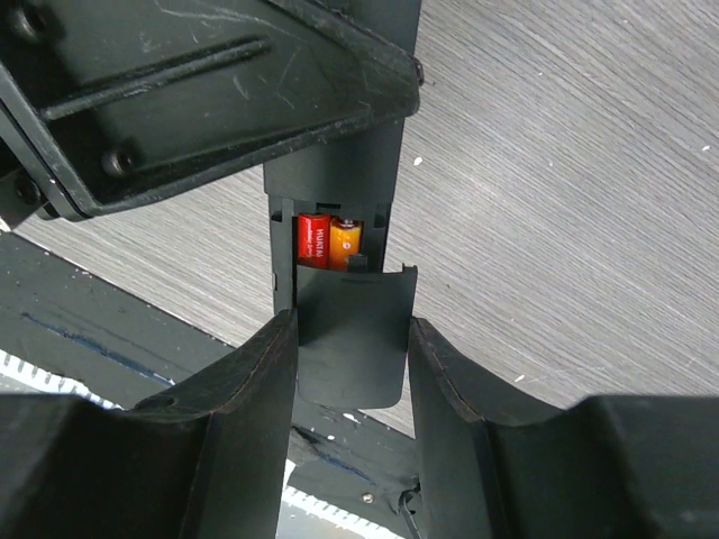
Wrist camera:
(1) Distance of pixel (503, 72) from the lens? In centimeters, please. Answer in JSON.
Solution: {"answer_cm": 24.9}
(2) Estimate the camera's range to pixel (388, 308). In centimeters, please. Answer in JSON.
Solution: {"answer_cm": 14.1}
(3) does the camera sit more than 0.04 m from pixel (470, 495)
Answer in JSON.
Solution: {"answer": true}
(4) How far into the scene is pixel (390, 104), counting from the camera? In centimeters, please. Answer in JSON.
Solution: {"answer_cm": 10.3}
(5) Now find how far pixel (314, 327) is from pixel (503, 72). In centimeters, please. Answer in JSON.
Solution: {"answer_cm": 19.3}
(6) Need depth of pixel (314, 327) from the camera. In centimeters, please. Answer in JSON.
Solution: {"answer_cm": 14.5}
